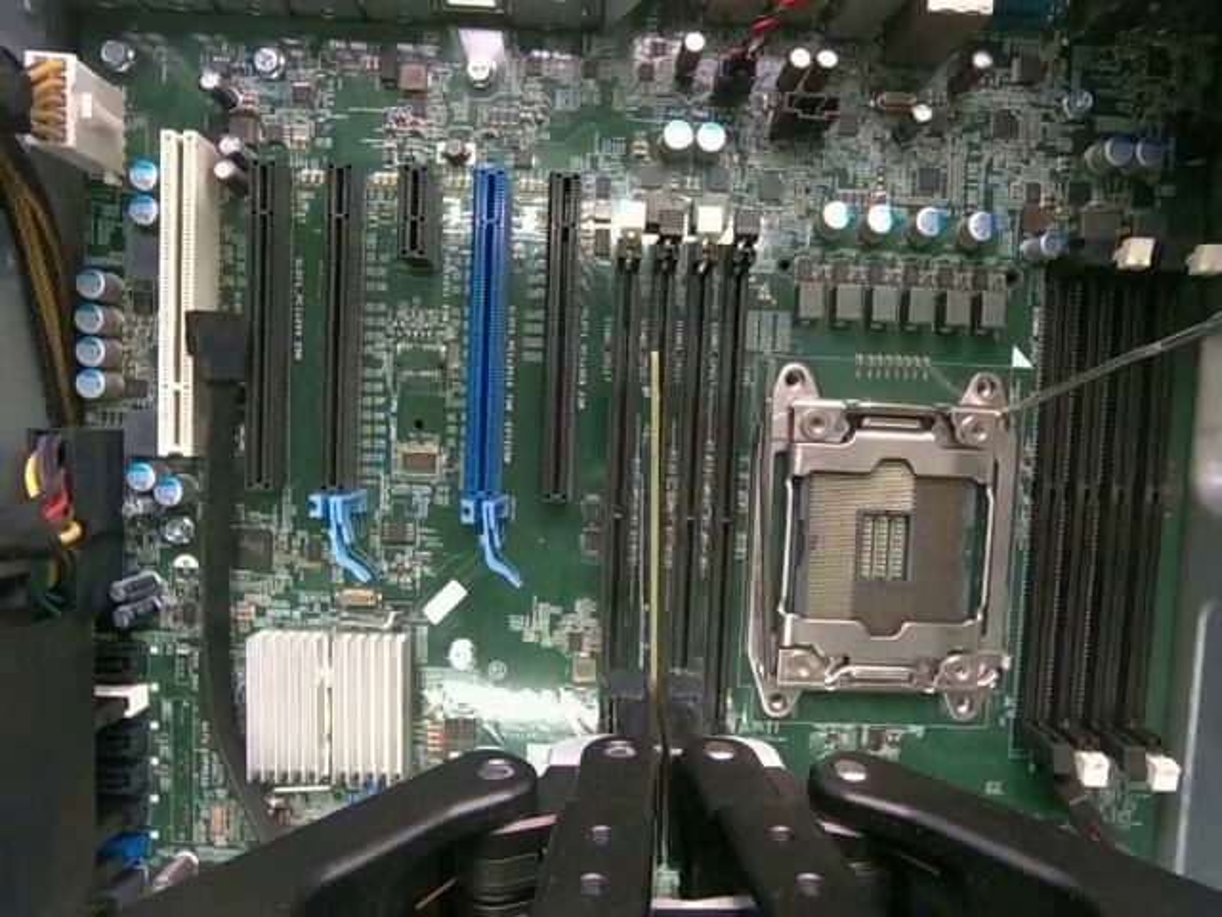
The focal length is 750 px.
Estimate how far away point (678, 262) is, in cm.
21.0
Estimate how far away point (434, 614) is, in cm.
21.9
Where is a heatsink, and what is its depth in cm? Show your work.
Pixel: (329, 698)
Opposite edges: (247, 707), (411, 707)
Size in the image = 411 − 247 = 164 px
True size ≈ 4.5 cm
Depth = focal length × true size / size in the image = 750 × 4.5 / 164 = 20.6 cm
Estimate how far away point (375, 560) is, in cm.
21.8
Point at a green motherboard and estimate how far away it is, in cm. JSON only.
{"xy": [516, 625], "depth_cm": 22.0}
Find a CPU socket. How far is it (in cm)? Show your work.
Pixel: (884, 501)
Opposite edges: (874, 691), (888, 403)
Size in the image = √((888 − 874)² + (691 − 403)²) = 288 px
True size ≈ 8.3 cm
Depth = focal length × true size / size in the image = 750 × 8.3 / 288 = 21.6 cm
